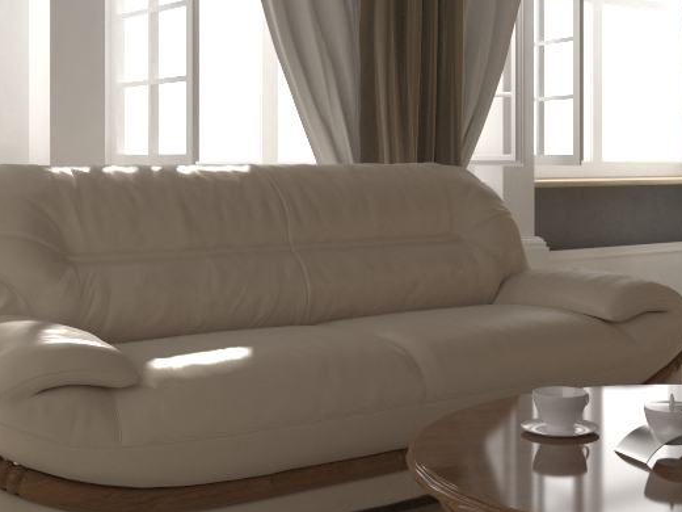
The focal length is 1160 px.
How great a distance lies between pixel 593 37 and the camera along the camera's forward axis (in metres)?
6.25

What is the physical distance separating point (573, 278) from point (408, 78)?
4.03 feet

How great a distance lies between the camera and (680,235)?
6598 mm

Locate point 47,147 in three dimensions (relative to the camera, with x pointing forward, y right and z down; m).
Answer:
(4.11, -1.01, -0.38)

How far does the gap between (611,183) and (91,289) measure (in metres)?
3.61

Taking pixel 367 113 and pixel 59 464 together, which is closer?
pixel 59 464

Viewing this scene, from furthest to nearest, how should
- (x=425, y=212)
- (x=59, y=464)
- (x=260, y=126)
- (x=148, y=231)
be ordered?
(x=260, y=126)
(x=425, y=212)
(x=148, y=231)
(x=59, y=464)

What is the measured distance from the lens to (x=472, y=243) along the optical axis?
12.1 ft

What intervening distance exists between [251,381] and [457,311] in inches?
34.2

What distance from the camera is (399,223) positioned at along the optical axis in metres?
3.56

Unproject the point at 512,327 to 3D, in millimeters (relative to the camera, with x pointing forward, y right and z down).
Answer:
(3111, 458, 191)

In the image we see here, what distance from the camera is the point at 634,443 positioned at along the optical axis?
2.06 metres

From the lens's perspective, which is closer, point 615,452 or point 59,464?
point 615,452

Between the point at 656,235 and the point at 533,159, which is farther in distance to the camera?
the point at 656,235

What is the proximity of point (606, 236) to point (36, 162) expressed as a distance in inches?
128

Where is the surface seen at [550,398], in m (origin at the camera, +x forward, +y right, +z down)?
(2.19, 0.39, 0.27)

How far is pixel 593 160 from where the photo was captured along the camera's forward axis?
20.7ft

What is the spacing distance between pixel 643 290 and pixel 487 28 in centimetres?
171

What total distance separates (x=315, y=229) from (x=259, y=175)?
9.1 inches

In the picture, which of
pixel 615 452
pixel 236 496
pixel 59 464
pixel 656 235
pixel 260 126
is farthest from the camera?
pixel 656 235

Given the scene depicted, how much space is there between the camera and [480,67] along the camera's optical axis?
185 inches

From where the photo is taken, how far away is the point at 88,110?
4.16 m

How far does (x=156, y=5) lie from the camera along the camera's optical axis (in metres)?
4.41
